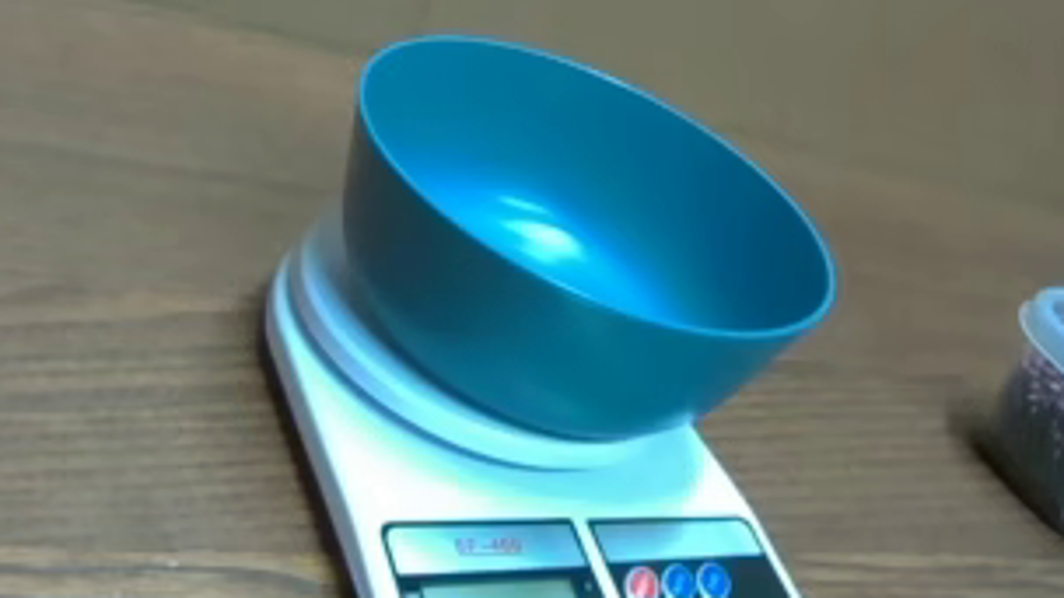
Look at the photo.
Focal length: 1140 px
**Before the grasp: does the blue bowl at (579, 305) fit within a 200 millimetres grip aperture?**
Yes

